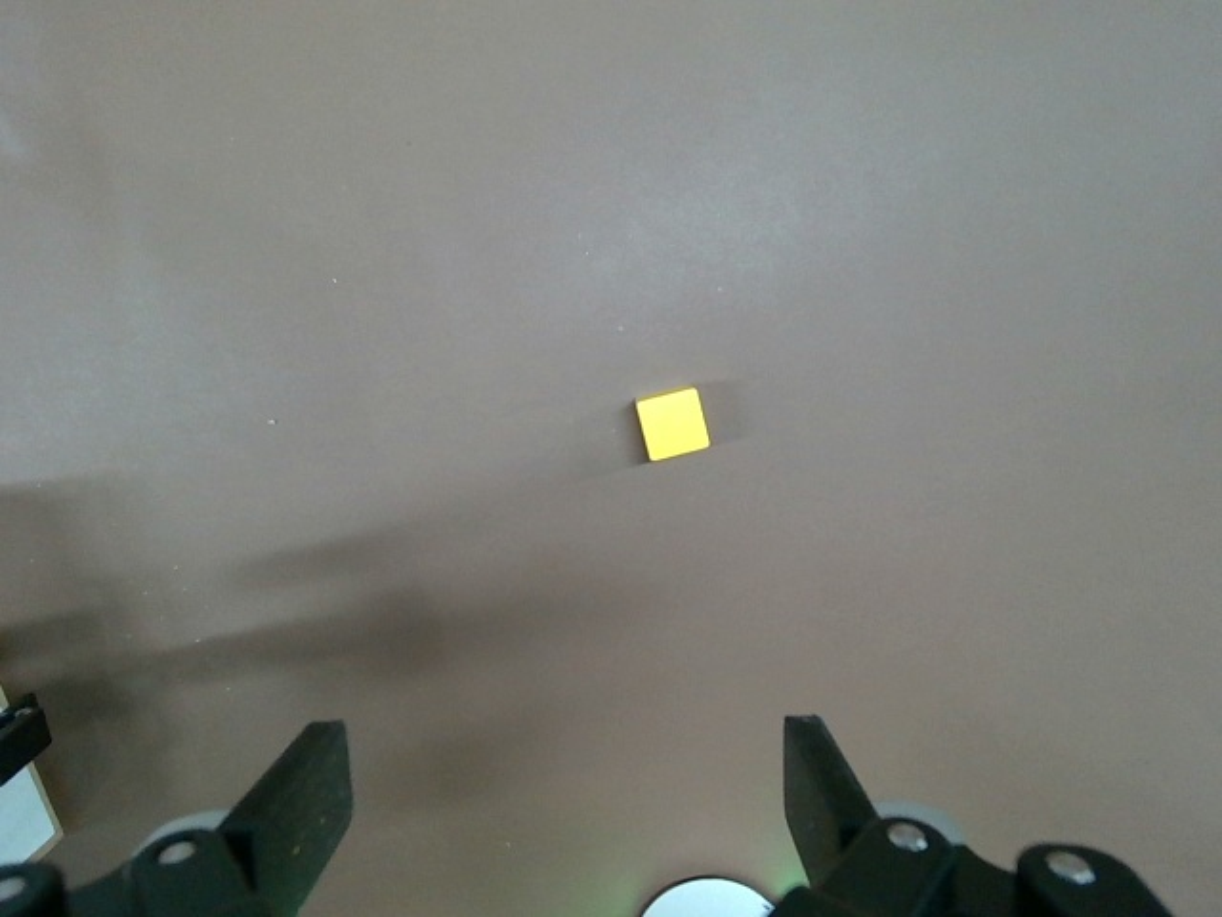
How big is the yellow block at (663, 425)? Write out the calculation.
Actual span ≈ 5.1 cm
Edges: (642, 431), (703, 416)
Apparent span = sqrt((703 - 642)^2 + (431 - 416)^2) = 63 px
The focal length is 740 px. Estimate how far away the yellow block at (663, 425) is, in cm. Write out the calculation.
Depth = focal length * actual span / apparent span = 740 * 5.1 / 63 = 59.9 cm
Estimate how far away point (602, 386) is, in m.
0.64
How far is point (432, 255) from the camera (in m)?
0.62
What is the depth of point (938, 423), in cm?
64.6
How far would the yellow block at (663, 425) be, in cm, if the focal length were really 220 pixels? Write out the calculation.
Depth = focal length * actual span / apparent span = 220 * 5.1 / 63 = 17.8 cm
